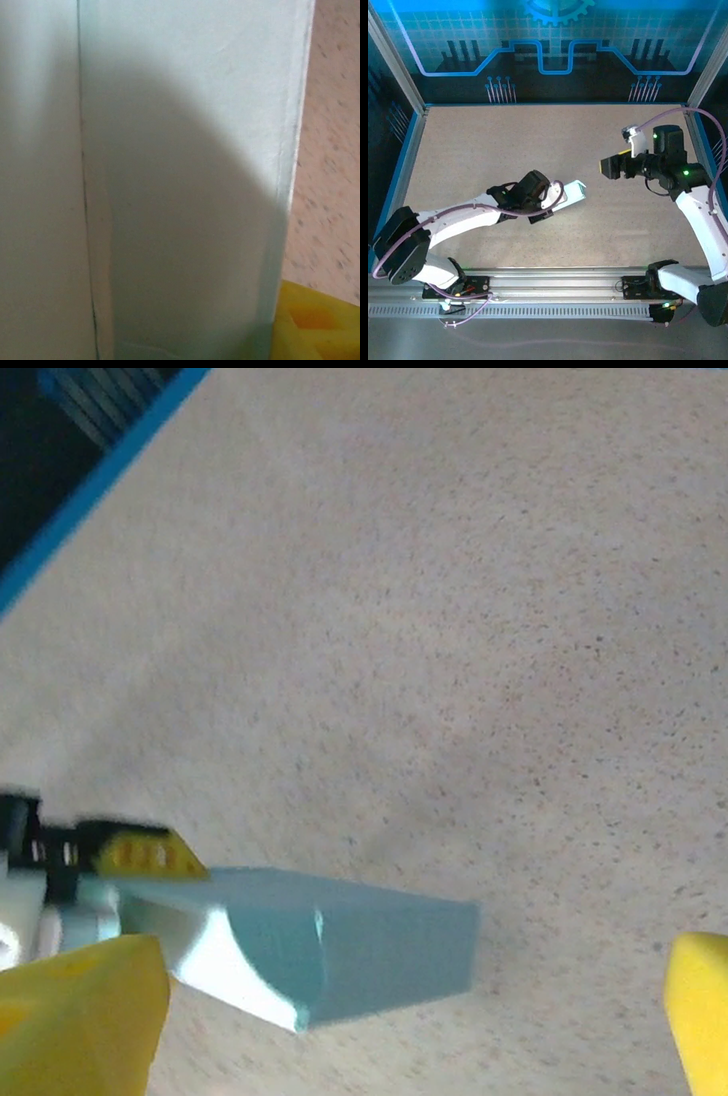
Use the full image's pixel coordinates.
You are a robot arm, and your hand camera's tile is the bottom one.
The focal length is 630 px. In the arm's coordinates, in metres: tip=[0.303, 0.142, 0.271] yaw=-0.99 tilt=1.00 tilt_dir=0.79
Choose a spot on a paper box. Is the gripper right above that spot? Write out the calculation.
Paper box: at (372, 951)
Where the gripper would land: (579, 1046)
Offset right in the image ≈ -0.060 m
Offset up in the image ≈ 0.029 m
Image right, in the arm's axes = (cos(yaw), sin(yaw)) = (cos(-0.99), sin(-0.99)) = (0.549, -0.836)
Image up, in the arm's axes = (-sin(yaw), cos(yaw)) = (0.836, 0.549)
Move = offset right × image right + offset up × image up = -0.060 × (0.549, -0.836) + 0.029 × (0.836, 0.549) = (-0.009, 0.066) m
Target = tip + move = (0.303, 0.142) + (-0.009, 0.066) = (0.294, 0.208) m
Distance to move = √((-0.009)² + 0.066²) = 0.067 m
Lined up (within 0.02 m)? 0.067 ≥ 0.02, so no
